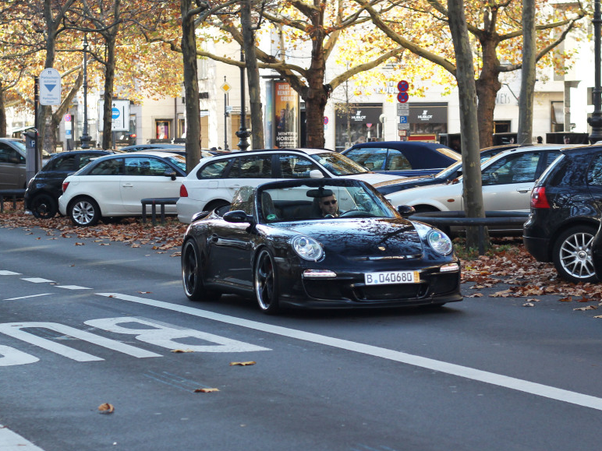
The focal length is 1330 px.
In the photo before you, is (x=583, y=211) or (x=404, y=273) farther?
(x=583, y=211)

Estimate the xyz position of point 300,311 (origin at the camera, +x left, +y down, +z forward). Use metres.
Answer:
(0.00, 0.84, 12.88)

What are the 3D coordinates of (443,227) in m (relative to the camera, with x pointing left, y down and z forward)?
(-2.14, 0.04, 19.89)

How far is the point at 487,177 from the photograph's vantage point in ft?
66.4

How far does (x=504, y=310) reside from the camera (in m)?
13.0

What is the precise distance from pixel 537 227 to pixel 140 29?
103 feet

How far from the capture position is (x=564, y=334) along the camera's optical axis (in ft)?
36.4

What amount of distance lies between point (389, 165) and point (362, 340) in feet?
52.5

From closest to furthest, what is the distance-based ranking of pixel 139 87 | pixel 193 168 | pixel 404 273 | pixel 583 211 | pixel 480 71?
1. pixel 404 273
2. pixel 583 211
3. pixel 193 168
4. pixel 480 71
5. pixel 139 87

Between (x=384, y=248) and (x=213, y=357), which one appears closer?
(x=213, y=357)

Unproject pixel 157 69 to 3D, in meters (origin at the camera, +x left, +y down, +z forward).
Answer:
(7.41, -8.03, 68.65)

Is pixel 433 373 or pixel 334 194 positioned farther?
pixel 334 194

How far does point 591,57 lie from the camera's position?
182 feet

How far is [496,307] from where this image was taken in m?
13.2

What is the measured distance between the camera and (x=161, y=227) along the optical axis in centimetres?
2737

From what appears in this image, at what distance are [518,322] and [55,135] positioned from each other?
70558mm

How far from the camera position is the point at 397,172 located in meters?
26.1

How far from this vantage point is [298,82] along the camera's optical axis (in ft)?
135

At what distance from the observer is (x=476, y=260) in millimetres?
18182

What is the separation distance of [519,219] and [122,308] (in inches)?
279

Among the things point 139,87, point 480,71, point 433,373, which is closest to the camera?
point 433,373

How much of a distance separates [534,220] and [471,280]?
109cm

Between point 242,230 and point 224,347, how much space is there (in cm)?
266
